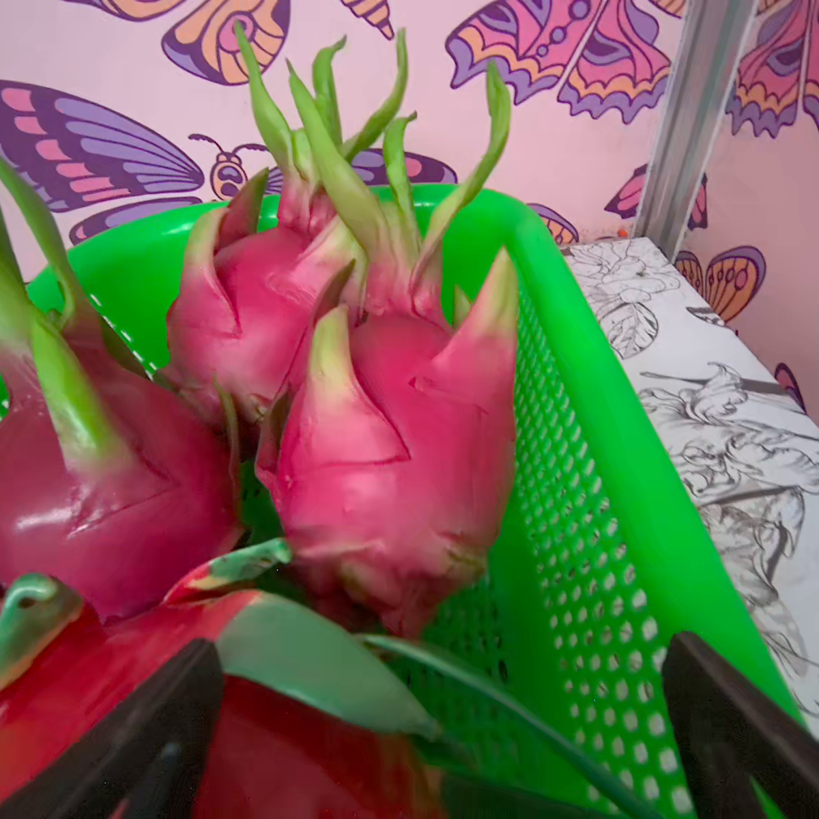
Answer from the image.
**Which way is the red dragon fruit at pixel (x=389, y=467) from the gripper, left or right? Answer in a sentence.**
With the gripper as reference, the red dragon fruit at pixel (x=389, y=467) sits to the left.

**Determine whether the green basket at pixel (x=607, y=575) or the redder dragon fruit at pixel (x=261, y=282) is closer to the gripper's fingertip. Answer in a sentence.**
The fingertips lie closer to one of the green basket at pixel (x=607, y=575) and the redder dragon fruit at pixel (x=261, y=282): the green basket.

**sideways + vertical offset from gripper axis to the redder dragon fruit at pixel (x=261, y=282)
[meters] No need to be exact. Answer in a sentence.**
The in-plane displacement from the gripper axis to the redder dragon fruit at pixel (x=261, y=282) amounts to 0.09 m left and 0.04 m up.

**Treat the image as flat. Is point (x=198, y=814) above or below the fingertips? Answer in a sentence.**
In the image, point (x=198, y=814) is below the fingertips.

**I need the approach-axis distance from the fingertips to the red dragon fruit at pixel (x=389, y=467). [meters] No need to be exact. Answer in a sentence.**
Moving straight along its axis, the tool tip reaches the level of the red dragon fruit at pixel (x=389, y=467) after 0.07 m.

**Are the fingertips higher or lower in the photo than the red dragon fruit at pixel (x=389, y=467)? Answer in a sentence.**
The fingertips are lower in the photo.

